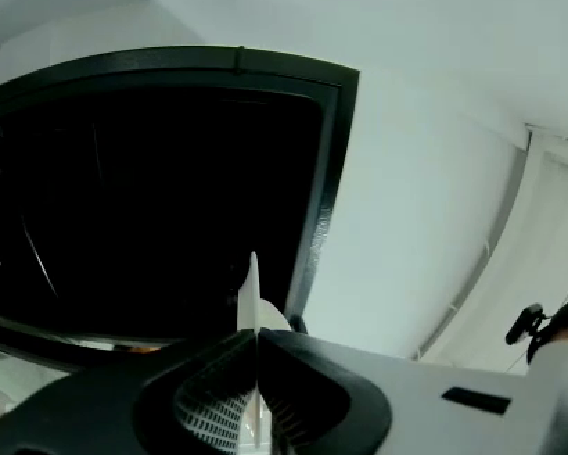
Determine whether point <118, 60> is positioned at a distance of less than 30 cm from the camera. Yes.
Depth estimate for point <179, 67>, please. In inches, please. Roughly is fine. 5 in.
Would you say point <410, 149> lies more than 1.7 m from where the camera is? No.
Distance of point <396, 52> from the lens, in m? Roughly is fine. 0.56 m.
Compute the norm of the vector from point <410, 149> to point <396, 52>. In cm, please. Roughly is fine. 37 cm.
